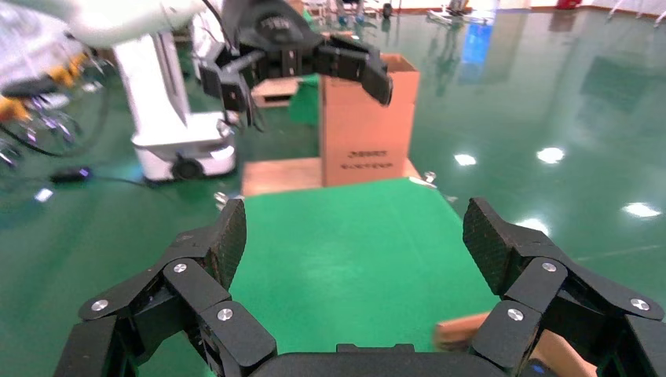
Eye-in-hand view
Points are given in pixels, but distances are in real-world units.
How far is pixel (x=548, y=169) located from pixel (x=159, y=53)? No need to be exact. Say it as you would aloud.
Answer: Two hundred thirty-nine centimetres.
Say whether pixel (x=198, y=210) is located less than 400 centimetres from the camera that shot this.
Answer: Yes.
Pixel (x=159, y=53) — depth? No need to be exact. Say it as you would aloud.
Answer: One hundred eighty centimetres.
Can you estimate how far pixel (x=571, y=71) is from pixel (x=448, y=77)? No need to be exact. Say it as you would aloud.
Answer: One hundred forty-six centimetres.
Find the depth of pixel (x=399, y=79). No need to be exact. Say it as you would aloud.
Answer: One hundred thirty-five centimetres.
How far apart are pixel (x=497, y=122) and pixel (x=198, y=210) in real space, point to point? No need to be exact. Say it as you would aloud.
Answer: Two hundred twenty-eight centimetres.
